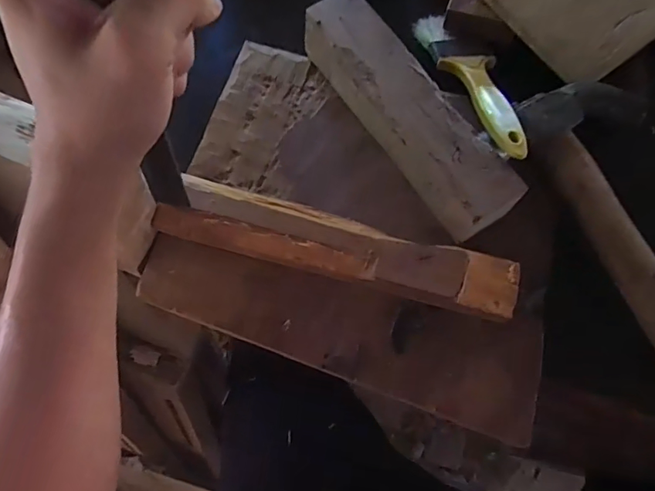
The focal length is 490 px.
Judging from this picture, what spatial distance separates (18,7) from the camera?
0.170m

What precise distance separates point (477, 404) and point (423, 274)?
8.4 cm

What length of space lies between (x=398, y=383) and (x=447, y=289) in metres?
0.065

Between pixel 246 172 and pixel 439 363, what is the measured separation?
185 millimetres

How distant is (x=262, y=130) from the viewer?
0.358m

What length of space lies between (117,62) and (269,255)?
0.160 m

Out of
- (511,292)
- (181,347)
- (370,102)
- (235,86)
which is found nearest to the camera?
(511,292)

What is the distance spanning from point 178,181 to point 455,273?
0.577 feet

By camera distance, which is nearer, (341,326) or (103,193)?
(103,193)

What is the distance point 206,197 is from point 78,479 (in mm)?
174

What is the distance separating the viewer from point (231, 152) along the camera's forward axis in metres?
0.352

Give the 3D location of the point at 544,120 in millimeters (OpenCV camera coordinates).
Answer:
(146, -84, 329)

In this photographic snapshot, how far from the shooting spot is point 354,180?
0.347 metres

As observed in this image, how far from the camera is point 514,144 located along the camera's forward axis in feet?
0.998

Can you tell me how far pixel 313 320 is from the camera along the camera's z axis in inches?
12.22

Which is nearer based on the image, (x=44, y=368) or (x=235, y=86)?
(x=44, y=368)

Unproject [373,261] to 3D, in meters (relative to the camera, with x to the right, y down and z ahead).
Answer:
(0.028, 0.010, 0.301)

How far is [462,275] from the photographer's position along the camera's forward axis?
29.7 centimetres

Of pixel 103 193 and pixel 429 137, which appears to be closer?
pixel 103 193

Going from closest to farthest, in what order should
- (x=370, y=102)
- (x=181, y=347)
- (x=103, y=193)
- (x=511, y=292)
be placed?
(x=103, y=193) → (x=511, y=292) → (x=370, y=102) → (x=181, y=347)

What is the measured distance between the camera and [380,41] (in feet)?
1.091

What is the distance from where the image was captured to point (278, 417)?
1.689ft

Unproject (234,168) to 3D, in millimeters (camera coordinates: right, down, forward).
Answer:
(-66, -55, 348)
